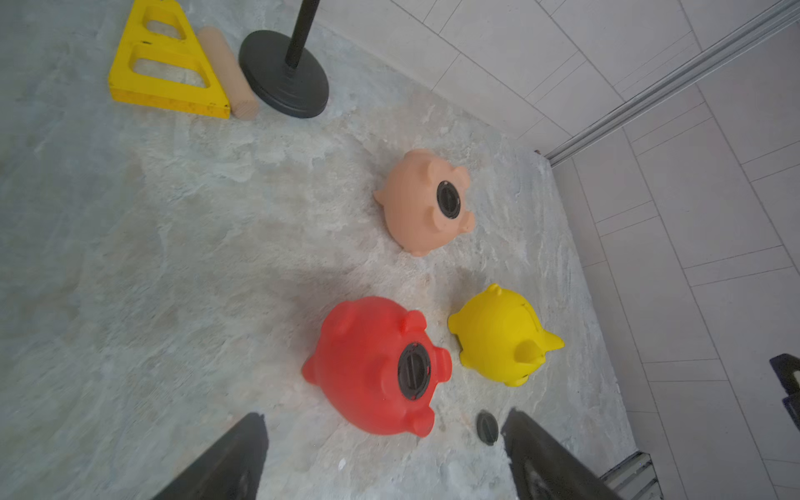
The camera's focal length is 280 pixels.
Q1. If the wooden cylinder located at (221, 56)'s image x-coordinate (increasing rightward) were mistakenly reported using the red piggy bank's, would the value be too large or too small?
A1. Too large.

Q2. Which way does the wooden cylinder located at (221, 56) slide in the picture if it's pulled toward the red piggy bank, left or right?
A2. Right.

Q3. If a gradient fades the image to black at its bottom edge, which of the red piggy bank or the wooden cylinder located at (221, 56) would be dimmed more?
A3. The red piggy bank.

